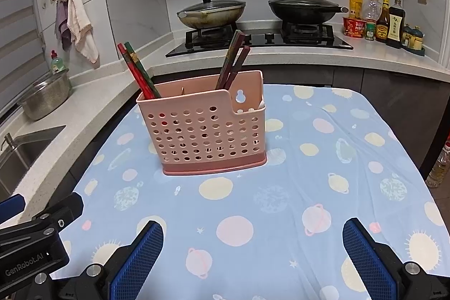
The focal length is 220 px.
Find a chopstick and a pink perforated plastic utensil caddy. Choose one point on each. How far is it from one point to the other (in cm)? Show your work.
Chopstick: pixel (245, 50), depth ≈ 23.1 cm
Pink perforated plastic utensil caddy: pixel (203, 131), depth ≈ 31.7 cm
Gap across the image ≈ 10.5 cm
Depth gap = 31.7 − 23.1 = 8.6 cm
Distance = √(gap across the image² + depth gap²) = √(10.5² + 8.6²) = 13.6 cm
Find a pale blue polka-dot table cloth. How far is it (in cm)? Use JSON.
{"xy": [253, 293], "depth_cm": 22.2}
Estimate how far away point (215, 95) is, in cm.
28.1
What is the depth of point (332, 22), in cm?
105.1
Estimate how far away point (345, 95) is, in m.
0.534
